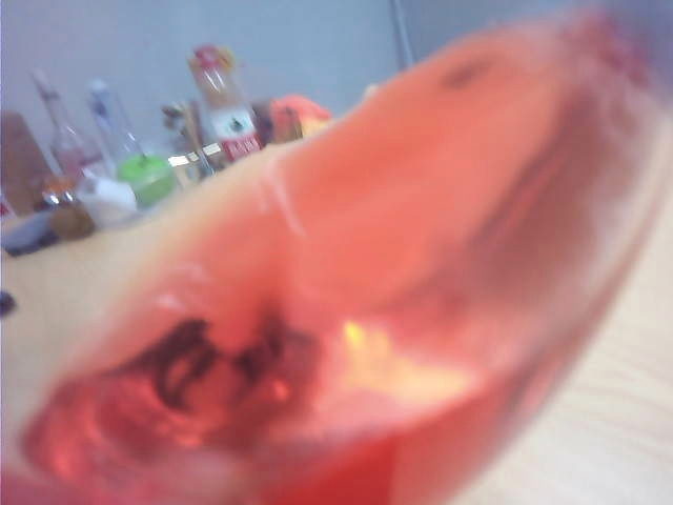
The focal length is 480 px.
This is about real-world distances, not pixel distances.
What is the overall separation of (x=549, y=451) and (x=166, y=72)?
1.265 m

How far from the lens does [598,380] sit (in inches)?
11.79

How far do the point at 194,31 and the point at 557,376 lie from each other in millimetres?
1323

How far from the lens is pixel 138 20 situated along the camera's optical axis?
46.00 inches

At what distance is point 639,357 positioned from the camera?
1.013ft

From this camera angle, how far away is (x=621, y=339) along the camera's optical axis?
1.074 ft

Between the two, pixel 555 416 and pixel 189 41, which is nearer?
pixel 555 416

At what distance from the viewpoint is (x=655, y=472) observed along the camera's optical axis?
23.4 cm

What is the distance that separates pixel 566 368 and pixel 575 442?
65 millimetres

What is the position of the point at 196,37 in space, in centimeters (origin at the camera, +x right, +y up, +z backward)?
(-40.1, 58.5, -131.7)

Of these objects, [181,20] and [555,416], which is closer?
[555,416]

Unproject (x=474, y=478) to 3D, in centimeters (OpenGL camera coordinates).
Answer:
(7.3, -12.5, -26.6)

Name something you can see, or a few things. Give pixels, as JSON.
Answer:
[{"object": "goblet", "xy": [347, 304]}]

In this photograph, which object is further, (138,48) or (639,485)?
(138,48)

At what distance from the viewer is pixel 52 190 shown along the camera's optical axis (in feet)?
2.843

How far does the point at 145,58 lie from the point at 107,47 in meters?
0.097

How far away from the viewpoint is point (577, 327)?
351 millimetres

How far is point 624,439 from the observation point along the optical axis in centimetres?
25.6
